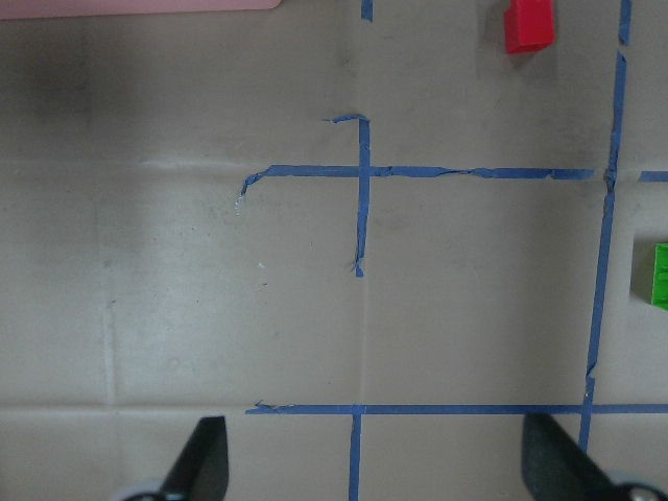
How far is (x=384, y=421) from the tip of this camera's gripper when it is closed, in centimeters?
36.0

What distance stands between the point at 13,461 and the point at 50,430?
5.5 cm

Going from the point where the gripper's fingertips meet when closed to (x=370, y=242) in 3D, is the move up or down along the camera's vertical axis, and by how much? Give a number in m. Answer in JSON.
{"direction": "up", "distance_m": 0.065}

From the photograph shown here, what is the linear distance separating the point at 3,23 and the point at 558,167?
1.717 feet

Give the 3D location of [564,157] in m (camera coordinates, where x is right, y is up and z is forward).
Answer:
(0.216, 0.089, 0.460)

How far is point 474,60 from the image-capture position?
0.443 m

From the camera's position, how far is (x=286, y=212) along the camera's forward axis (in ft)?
1.514

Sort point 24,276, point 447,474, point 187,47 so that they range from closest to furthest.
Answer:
point 187,47, point 24,276, point 447,474

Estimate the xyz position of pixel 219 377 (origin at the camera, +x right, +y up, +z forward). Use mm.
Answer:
(-117, -127, 487)

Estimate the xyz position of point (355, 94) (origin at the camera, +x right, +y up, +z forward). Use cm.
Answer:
(1.8, 14.3, 44.6)

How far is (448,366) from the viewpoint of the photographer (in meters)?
0.491

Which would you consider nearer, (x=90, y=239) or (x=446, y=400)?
(x=90, y=239)

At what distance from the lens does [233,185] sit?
17.95 inches

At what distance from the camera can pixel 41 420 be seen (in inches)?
19.24

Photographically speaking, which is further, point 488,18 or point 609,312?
point 609,312

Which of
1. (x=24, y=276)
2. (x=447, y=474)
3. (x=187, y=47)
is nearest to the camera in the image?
(x=187, y=47)

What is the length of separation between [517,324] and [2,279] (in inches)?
19.85

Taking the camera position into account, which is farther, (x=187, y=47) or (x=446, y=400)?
(x=446, y=400)

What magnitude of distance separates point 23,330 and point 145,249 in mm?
147

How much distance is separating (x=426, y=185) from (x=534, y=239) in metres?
0.120

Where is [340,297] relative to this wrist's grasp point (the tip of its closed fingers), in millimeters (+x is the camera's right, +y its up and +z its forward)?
(-7, 11, 316)

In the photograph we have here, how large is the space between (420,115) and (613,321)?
284 millimetres

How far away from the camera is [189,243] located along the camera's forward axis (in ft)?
1.522

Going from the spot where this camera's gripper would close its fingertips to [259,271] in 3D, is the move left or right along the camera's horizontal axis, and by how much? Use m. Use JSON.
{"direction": "left", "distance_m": 0.086}

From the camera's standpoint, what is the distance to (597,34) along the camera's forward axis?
0.442m

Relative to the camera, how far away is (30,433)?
491 millimetres

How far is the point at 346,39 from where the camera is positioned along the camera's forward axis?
1.435 ft
